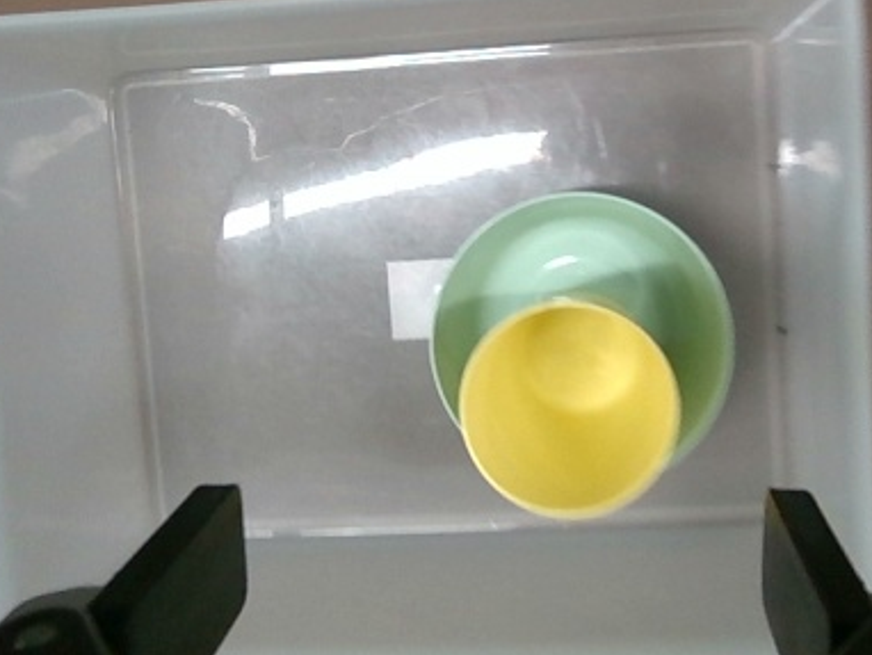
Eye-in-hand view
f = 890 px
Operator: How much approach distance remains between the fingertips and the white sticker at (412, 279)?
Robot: roughly 235 millimeters
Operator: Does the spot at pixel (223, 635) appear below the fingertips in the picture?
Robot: yes
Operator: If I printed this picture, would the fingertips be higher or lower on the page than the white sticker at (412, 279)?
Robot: lower
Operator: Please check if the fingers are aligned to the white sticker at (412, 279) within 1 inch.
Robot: no
